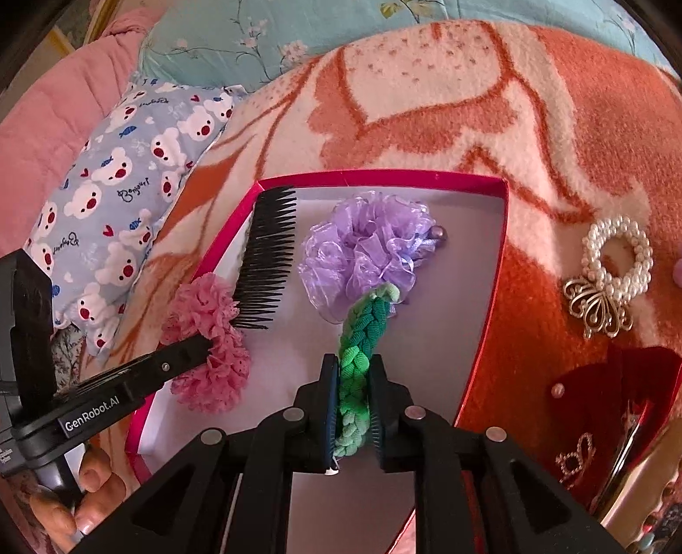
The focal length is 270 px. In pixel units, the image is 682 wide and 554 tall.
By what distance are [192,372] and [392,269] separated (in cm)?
13.5

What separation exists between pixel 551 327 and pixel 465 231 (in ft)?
0.242

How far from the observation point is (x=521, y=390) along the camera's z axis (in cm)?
10.3

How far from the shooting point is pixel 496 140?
0.567 ft

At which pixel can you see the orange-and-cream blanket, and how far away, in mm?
(428, 102), 216 mm

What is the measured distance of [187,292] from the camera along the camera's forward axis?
17.4cm

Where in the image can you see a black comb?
(268, 255)

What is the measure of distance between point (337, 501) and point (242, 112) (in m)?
0.533

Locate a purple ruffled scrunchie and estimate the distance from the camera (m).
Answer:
(363,250), 0.139 m

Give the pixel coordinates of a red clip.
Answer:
(603, 408)

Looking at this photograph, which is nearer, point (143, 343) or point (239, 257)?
point (239, 257)

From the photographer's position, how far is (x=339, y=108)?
0.884 feet

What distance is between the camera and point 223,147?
1.274 ft

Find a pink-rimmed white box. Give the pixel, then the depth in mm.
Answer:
(458,284), 130 mm

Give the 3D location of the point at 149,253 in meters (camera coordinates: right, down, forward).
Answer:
(-0.323, -0.044, 0.369)

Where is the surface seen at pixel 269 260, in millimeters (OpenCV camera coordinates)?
(-54, -13, 201)

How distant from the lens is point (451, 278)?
13.4cm

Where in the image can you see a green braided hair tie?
(359, 351)

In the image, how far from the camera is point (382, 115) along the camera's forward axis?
0.235 metres

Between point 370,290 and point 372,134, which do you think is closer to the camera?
point 370,290

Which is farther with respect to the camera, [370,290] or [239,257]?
[239,257]

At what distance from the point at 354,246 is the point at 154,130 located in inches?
17.18

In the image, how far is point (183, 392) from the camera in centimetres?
14.4
